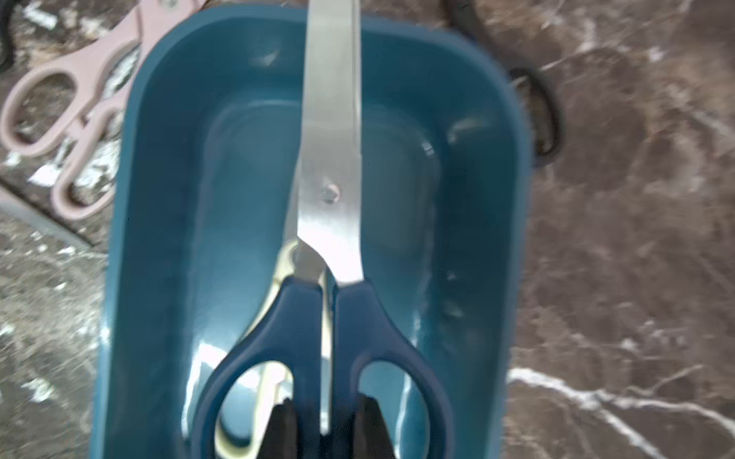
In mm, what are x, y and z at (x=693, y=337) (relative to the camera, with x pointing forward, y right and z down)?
(255, 196, 61)

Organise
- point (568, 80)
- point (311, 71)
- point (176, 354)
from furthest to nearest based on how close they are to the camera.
point (568, 80), point (176, 354), point (311, 71)

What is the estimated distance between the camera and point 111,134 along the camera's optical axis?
0.597ft

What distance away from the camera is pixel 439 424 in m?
0.10

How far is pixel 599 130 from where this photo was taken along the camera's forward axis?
238 mm

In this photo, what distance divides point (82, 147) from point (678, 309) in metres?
0.37

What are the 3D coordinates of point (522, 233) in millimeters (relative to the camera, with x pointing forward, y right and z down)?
(161, 63, 1)

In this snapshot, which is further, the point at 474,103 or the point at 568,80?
the point at 568,80

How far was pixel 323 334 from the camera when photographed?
95 millimetres

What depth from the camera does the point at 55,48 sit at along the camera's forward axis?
174mm

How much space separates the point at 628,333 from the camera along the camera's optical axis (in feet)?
0.81

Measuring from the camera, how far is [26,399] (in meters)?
0.18

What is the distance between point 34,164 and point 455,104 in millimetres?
233

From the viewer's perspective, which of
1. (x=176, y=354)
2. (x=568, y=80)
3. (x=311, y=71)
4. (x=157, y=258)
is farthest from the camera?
(x=568, y=80)

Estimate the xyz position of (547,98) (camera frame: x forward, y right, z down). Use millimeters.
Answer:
(231, 105, -74)

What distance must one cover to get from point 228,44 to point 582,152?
0.691 feet

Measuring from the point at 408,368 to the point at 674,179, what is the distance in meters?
0.24

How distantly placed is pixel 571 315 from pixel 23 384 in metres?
0.33

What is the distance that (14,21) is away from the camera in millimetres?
169

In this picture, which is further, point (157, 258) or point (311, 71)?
point (157, 258)

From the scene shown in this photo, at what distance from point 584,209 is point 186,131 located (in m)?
0.23

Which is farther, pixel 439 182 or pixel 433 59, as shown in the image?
pixel 439 182

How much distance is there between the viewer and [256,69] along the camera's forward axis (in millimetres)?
175
